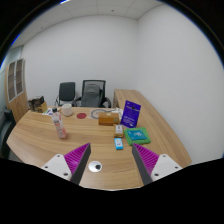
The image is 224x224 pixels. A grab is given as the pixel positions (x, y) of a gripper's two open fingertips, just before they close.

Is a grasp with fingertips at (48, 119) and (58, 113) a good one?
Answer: No

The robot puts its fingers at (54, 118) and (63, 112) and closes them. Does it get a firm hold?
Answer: No

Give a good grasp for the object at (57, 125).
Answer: [[50, 115], [60, 111]]

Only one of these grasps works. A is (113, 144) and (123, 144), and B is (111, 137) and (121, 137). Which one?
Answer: A

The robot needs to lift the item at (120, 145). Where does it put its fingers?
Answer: [[113, 144], [123, 144]]

